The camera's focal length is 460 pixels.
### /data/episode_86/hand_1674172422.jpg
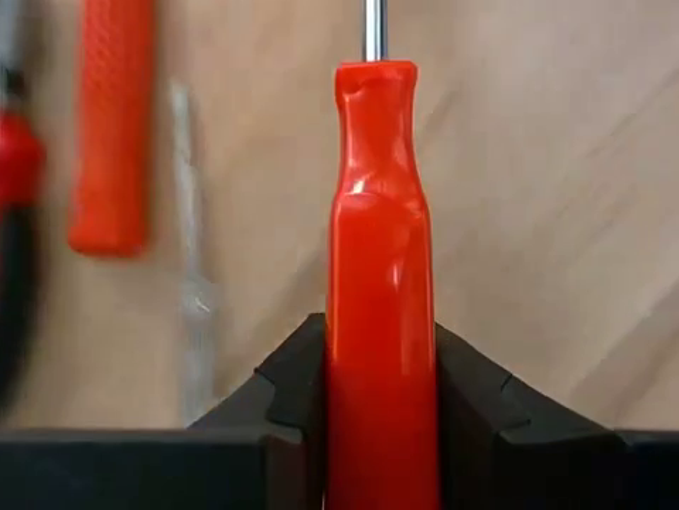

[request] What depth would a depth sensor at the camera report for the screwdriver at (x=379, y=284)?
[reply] 8.2 centimeters
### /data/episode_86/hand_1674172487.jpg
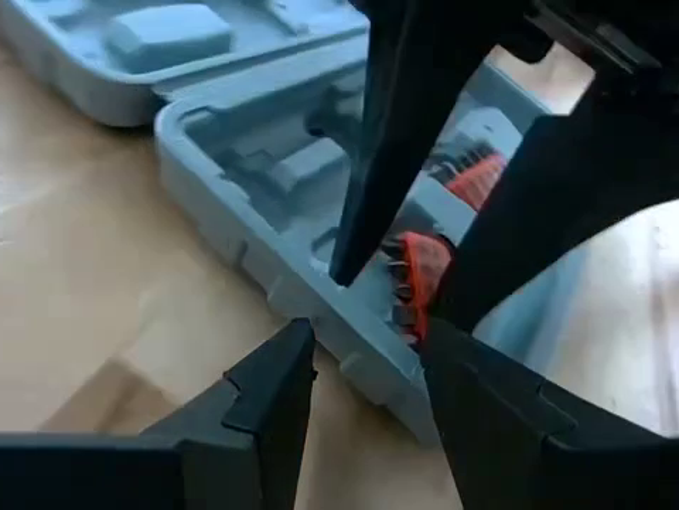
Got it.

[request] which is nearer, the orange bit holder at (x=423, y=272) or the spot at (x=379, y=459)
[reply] The spot at (x=379, y=459)
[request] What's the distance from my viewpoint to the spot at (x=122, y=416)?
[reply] 9.5 centimeters
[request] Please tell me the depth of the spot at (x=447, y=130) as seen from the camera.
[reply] 22.8 centimeters
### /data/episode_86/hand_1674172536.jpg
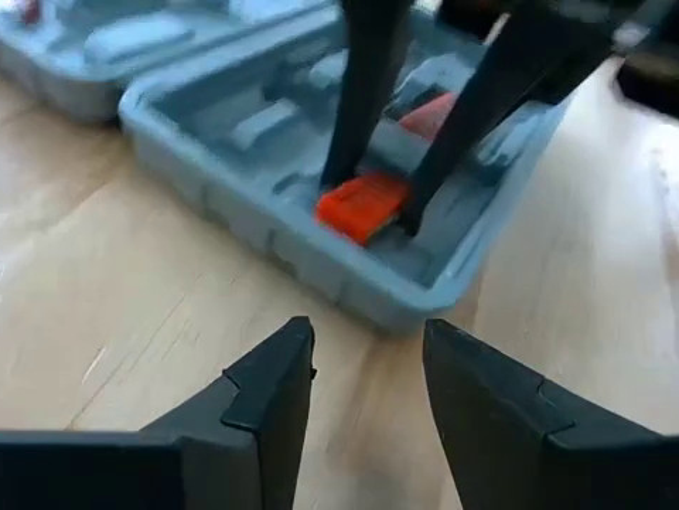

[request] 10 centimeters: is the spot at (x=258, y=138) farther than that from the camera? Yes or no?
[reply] Yes
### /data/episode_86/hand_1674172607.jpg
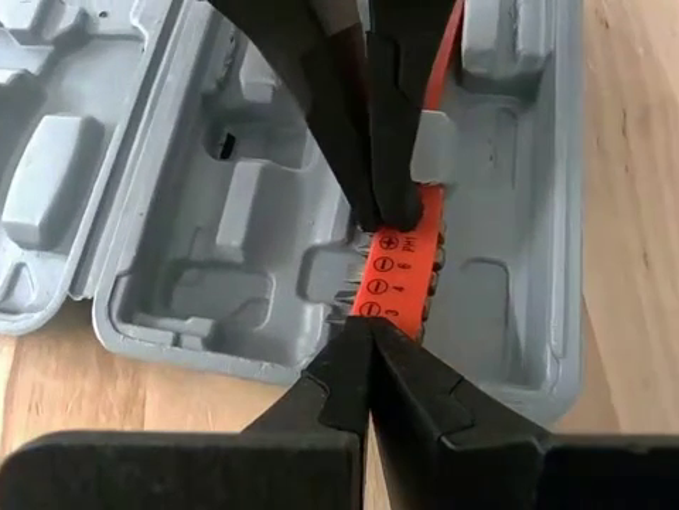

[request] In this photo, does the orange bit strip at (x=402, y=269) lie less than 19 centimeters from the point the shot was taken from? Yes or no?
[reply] Yes
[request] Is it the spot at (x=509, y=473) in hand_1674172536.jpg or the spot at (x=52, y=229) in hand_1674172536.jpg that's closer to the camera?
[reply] The spot at (x=509, y=473) in hand_1674172536.jpg
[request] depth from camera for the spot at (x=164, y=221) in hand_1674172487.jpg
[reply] 12.7 centimeters
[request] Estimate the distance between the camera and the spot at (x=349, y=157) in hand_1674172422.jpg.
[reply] 8.9 centimeters
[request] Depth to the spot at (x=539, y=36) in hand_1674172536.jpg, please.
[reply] 13.9 centimeters
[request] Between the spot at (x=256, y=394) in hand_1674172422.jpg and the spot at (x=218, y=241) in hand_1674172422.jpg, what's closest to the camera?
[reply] The spot at (x=256, y=394) in hand_1674172422.jpg
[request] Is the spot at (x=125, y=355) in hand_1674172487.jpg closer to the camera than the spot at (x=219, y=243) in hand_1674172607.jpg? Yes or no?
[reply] Yes
